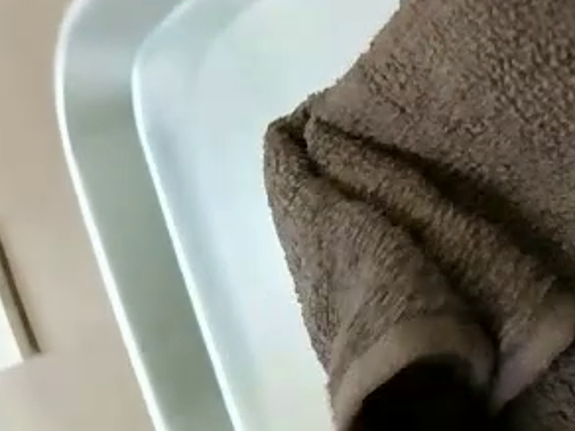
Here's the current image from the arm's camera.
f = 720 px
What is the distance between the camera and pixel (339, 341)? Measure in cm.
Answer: approx. 12.3 cm
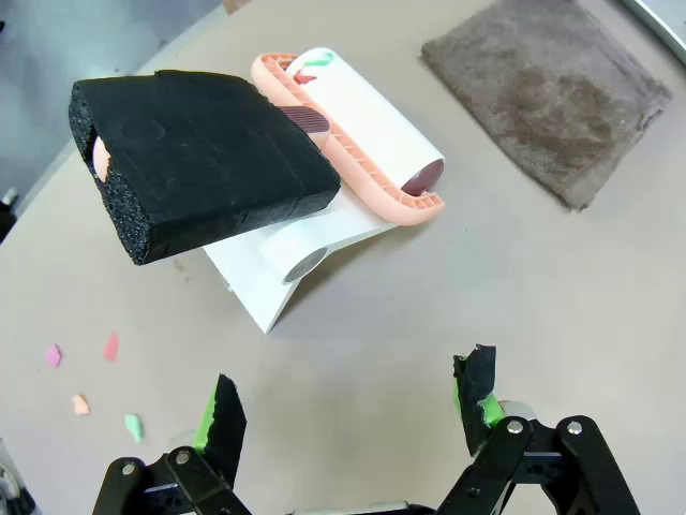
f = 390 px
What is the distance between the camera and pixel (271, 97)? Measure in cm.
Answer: approx. 19.2 cm
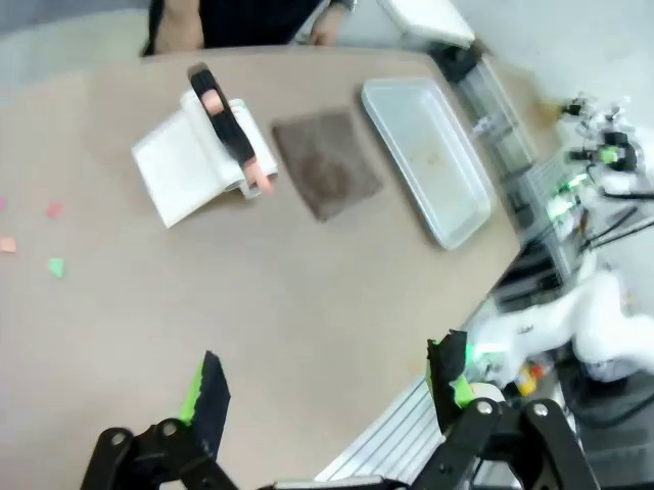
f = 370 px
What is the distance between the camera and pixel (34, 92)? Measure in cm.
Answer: approx. 31.1 cm
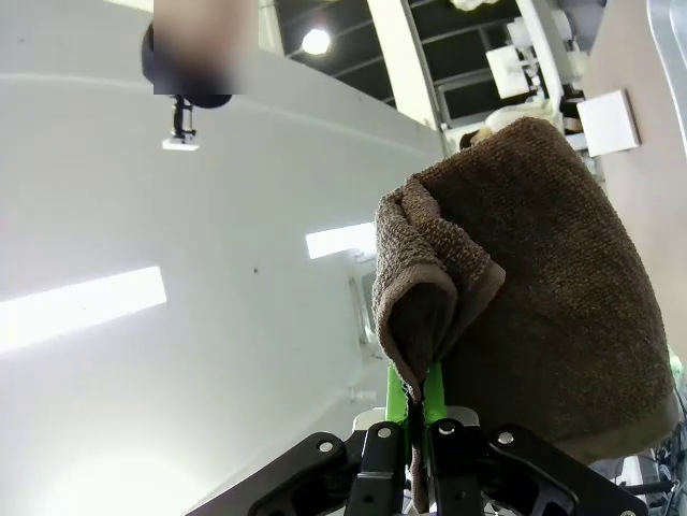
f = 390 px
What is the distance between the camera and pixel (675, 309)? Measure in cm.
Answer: approx. 45.3 cm
